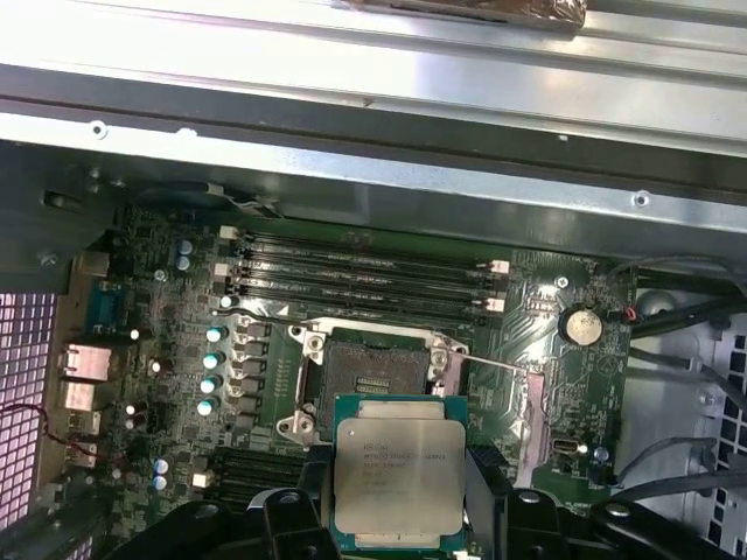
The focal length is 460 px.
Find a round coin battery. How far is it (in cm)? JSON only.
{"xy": [580, 326], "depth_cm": 25.9}
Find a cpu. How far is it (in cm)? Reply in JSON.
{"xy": [399, 473], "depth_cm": 15.2}
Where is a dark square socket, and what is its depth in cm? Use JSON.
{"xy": [371, 376], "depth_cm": 26.3}
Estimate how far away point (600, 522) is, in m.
0.104
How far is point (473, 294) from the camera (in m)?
0.263
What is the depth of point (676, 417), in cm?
27.8
